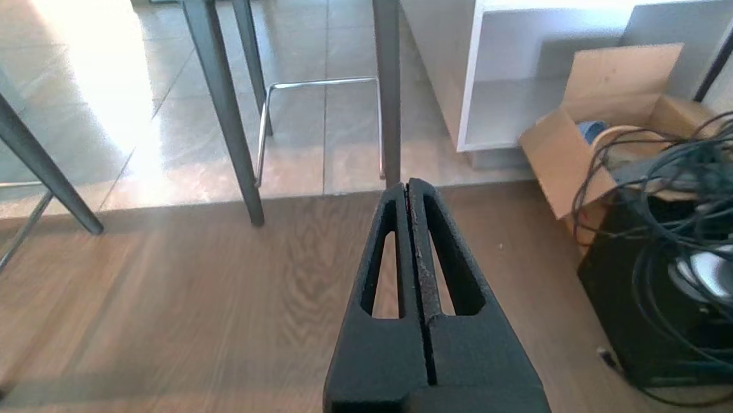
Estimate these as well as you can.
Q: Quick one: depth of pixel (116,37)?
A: It's about 81 in away.
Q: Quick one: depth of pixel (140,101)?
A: It's about 62 in away.
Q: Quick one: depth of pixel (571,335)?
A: It's about 31 in away.
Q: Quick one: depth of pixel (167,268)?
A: It's about 38 in away.
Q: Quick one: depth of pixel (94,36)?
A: It's about 82 in away.
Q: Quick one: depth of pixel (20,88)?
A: It's about 67 in away.
